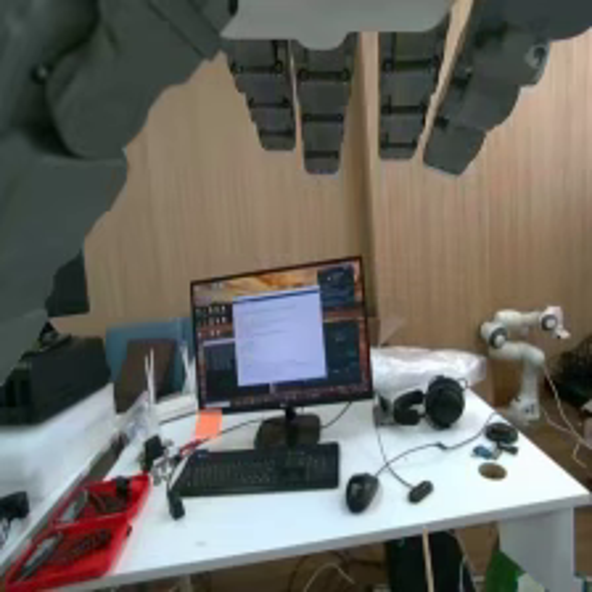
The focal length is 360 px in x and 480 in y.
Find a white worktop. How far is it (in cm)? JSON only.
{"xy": [252, 537], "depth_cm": 75.9}
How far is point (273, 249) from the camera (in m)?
2.710
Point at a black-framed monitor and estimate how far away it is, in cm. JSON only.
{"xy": [281, 331], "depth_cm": 108.2}
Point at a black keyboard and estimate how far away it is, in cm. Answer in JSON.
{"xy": [260, 471], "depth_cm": 93.7}
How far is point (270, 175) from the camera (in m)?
2.665
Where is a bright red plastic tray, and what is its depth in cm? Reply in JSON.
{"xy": [107, 551], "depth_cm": 75.1}
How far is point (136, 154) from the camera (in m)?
2.612
